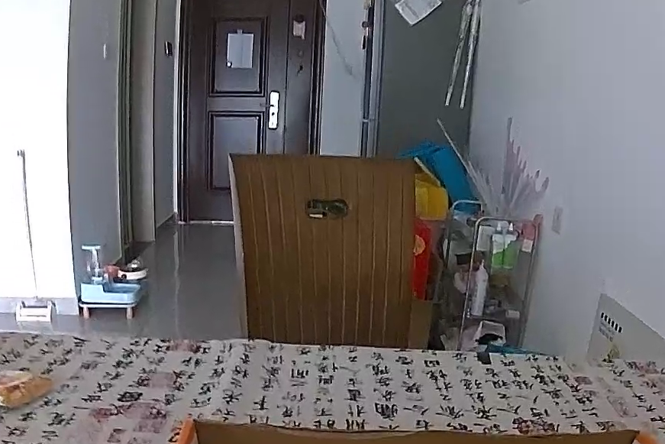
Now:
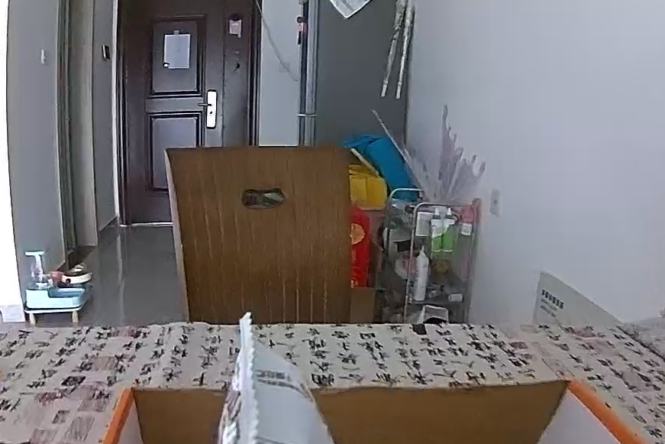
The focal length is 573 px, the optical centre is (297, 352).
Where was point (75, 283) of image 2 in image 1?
[131, 278]
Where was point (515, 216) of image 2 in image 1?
[577, 236]
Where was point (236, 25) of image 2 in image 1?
[300, 27]
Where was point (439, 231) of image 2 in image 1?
[500, 247]
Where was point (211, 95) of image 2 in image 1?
[273, 96]
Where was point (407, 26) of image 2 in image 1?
[472, 35]
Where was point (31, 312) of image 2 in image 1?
[85, 306]
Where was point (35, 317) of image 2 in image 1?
[89, 311]
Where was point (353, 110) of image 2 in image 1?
[417, 118]
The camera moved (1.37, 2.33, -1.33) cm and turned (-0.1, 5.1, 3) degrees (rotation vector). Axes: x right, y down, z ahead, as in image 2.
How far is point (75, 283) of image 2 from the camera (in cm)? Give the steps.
Match in image 1: (131, 278)
Lens distortion: too large to triangulate
Depth ~ 274.8 cm
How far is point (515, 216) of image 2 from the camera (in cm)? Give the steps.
Match in image 1: (577, 236)
Lens distortion: too large to triangulate
Depth ~ 173.3 cm
